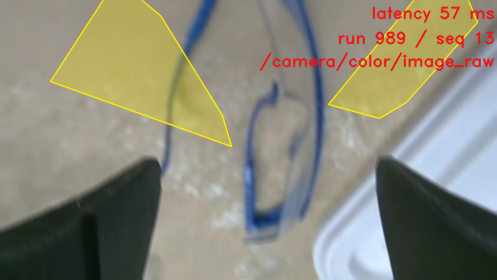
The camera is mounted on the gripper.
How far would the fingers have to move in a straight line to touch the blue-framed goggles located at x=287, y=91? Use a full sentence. Right now, the blue-framed goggles located at x=287, y=91 is 0.095 m from the gripper tips.
